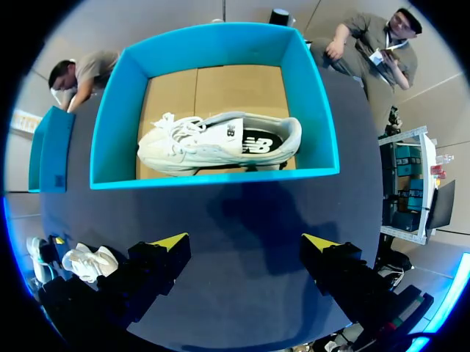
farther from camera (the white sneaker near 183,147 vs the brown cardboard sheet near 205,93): the brown cardboard sheet
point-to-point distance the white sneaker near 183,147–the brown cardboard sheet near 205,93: 18 cm
